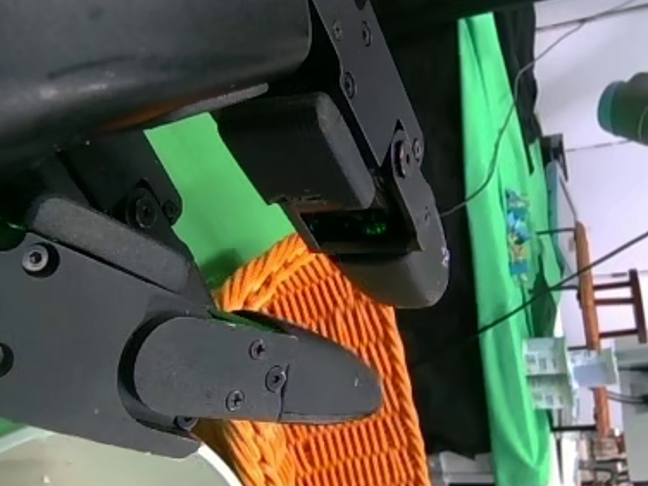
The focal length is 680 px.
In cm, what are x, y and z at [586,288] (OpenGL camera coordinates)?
(41.0, -7.1, -104.8)

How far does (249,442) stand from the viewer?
0.239 meters

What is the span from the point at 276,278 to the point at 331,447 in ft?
0.617

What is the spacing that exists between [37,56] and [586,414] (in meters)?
1.115

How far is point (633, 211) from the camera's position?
197.7 cm

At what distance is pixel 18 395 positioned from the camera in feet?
0.266

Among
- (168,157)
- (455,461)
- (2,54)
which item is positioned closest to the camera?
(2,54)

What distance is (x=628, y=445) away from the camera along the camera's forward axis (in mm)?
1276

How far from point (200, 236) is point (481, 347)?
1.965 feet

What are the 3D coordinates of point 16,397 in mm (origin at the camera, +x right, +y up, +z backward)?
(-37, -19, -81)

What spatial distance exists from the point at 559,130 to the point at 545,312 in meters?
1.030

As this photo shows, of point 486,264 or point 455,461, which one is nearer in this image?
point 486,264

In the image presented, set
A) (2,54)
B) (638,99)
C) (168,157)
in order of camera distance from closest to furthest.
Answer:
(2,54) → (168,157) → (638,99)

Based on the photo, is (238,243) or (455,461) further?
(455,461)

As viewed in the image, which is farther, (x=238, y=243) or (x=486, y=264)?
(x=486, y=264)

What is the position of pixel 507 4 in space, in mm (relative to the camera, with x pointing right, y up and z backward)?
(194, 252, -712)

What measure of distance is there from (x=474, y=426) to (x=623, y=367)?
0.707m

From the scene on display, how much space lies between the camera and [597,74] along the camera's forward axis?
1.819 meters

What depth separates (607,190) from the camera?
1.982 m

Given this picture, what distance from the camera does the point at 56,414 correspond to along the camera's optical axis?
0.278 ft

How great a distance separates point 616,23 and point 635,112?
0.469 m

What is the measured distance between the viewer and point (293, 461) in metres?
0.428

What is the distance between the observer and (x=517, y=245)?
93.9 centimetres
